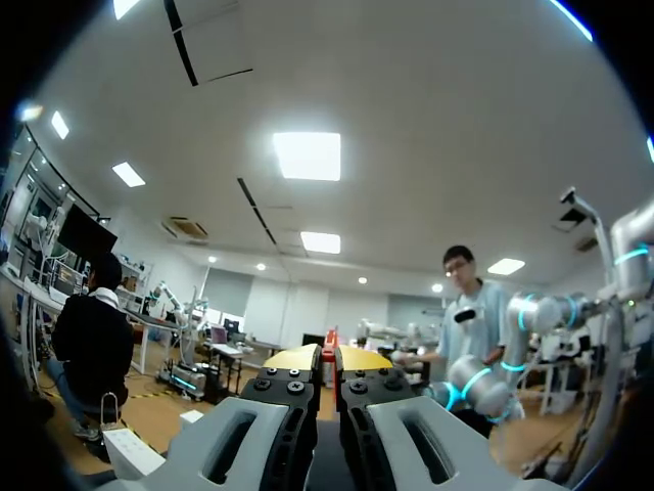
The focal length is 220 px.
the spot at pixel x=428, y=270 observed depth (metres): 4.08
the spot at pixel x=457, y=190 depth (metres): 1.97
the spot at pixel x=428, y=270 distance from the spot at pixel x=434, y=279 (metres): 0.35
depth at the spot at pixel x=434, y=279 (metres): 4.23
the spot at pixel x=501, y=160 depth value (metres): 1.41
est. distance the spot at pixel x=231, y=153 to the spot at pixel x=501, y=160 (metres): 2.66
range the spot at pixel x=196, y=191 to the spot at pixel x=457, y=190 (metres): 3.28
closer: the spot at pixel x=196, y=191 or the spot at pixel x=288, y=226: spot at pixel x=196, y=191
